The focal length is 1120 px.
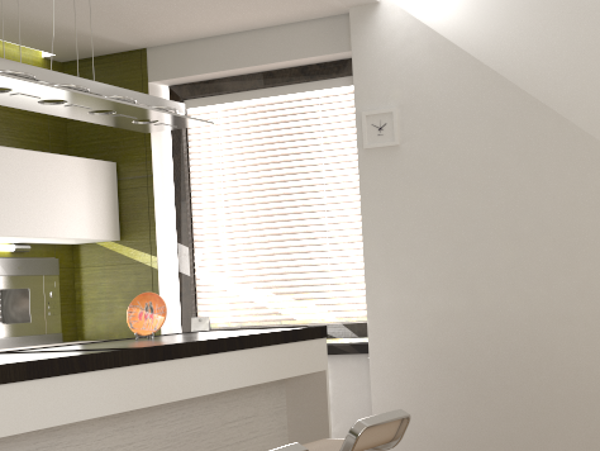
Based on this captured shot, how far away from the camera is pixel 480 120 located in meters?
5.24

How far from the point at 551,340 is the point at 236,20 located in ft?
7.24

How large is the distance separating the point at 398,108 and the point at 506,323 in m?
1.15

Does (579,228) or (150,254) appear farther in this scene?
(150,254)

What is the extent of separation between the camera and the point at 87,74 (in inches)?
249

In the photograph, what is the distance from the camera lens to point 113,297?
6.21 metres

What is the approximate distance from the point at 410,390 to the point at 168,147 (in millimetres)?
2004

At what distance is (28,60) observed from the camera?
612 cm

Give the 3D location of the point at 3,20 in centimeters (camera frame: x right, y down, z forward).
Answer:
(-142, -98, 541)

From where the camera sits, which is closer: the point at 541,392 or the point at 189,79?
the point at 541,392

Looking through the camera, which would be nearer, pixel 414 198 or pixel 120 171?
pixel 414 198

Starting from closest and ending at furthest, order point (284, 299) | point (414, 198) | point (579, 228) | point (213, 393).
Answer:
point (213, 393) → point (579, 228) → point (414, 198) → point (284, 299)

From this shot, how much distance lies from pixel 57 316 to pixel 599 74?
3.12 metres

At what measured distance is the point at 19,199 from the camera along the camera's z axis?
17.8 ft

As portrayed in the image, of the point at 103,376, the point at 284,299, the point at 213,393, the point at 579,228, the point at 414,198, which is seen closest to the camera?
the point at 103,376

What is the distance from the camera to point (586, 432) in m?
4.98

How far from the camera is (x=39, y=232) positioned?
5.56 m

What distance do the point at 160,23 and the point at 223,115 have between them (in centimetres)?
74

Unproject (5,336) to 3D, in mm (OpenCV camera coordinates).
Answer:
(-1512, 569, 5746)

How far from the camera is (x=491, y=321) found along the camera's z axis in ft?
17.0

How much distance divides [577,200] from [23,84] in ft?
8.56

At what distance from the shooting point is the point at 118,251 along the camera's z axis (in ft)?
20.4

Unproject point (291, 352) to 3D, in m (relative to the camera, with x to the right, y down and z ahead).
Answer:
(-0.03, 0.53, 4.65)
